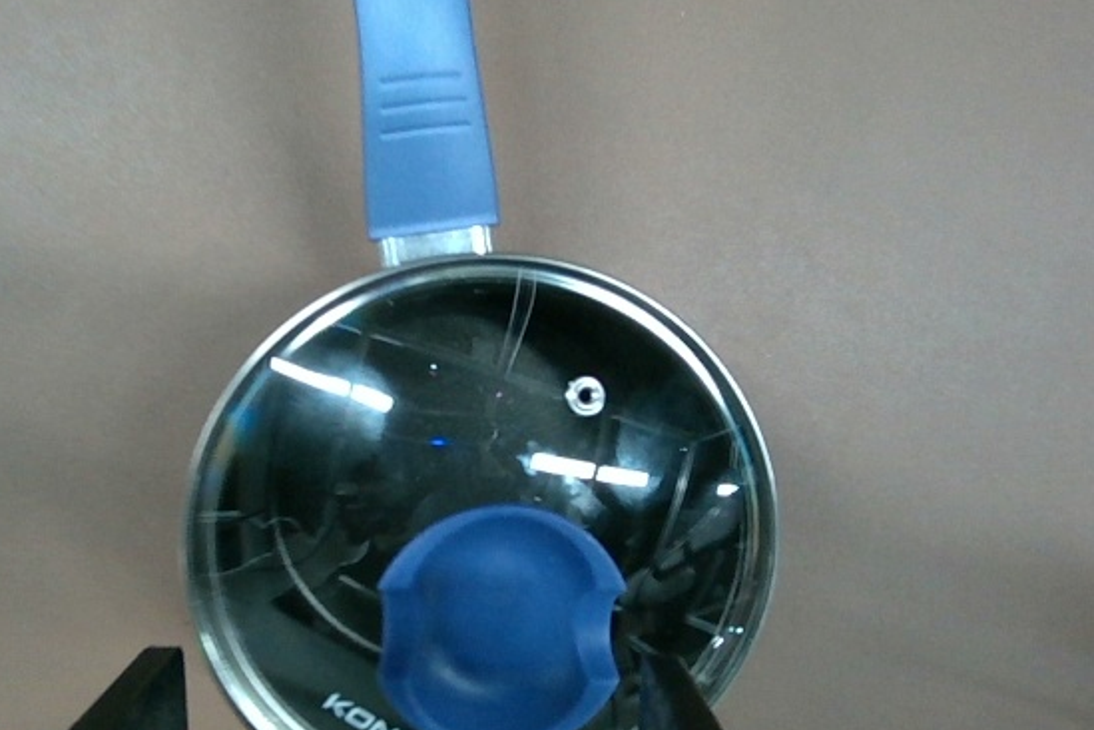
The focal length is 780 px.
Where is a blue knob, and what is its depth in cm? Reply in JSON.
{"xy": [503, 627], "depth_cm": 17.8}
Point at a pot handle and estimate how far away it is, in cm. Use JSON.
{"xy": [417, 78], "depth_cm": 19.9}
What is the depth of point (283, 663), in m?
0.227
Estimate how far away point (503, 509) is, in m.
0.168
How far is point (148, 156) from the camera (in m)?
0.283
